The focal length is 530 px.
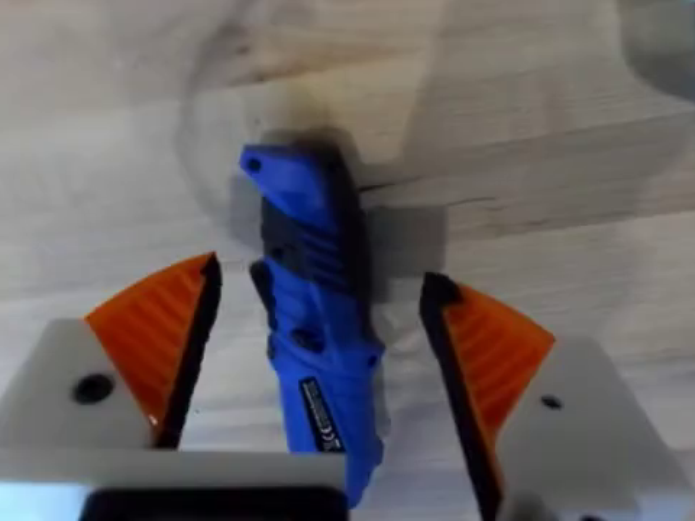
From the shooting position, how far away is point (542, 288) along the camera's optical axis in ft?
0.895

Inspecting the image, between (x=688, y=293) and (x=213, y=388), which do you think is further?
(x=213, y=388)

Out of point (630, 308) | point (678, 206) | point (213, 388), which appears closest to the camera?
point (678, 206)

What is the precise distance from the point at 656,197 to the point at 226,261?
0.687ft

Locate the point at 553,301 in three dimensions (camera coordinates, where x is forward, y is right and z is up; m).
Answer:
(0.275, 0.104, -0.021)

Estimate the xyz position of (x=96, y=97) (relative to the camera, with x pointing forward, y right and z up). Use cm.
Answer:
(24.8, -12.1, 7.9)

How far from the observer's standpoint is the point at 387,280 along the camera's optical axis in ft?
0.904

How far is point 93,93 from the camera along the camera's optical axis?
248 mm

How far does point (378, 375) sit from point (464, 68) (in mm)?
165

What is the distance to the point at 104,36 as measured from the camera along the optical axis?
0.239m

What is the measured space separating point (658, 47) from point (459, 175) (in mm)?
96

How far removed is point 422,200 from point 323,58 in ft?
0.264

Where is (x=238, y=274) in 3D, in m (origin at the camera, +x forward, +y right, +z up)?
(0.278, -0.058, -0.007)

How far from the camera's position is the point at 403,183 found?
256mm

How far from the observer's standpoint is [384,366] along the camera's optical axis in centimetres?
29.5

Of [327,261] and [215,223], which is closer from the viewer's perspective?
[327,261]

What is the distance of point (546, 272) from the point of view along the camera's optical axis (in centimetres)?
26.9

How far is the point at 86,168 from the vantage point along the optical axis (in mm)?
261

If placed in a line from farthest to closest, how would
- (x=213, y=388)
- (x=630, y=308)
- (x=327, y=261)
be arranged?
(x=213, y=388)
(x=630, y=308)
(x=327, y=261)

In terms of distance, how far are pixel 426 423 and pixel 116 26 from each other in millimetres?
262

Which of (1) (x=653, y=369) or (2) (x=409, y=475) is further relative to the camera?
(2) (x=409, y=475)

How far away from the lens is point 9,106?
9.91 inches

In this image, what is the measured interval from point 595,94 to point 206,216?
190mm
